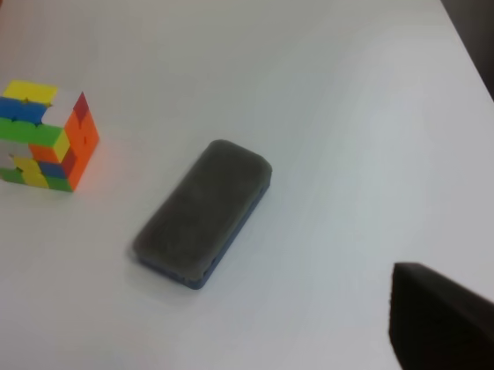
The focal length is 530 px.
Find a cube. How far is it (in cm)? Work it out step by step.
Pixel: (44, 136)
Opposite edges: (37, 186), (55, 87)
Size in pixels = √((55 - 37)² + (186 - 87)²) = 101 px
Actual size ≈ 6.6 cm
Distance from the camera = focal length · actual size / size in pixels = 530 · 6.6 / 101 = 34.6 cm
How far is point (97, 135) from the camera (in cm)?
38.8
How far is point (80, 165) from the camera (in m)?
0.365
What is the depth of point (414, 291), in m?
0.106
